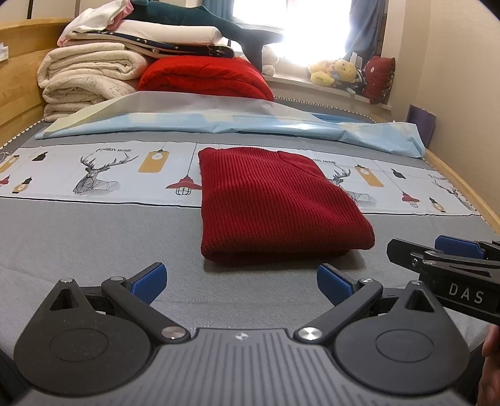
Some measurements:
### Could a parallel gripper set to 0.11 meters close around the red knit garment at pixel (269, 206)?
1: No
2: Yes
1

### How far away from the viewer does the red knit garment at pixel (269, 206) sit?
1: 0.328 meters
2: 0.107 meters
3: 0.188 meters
1

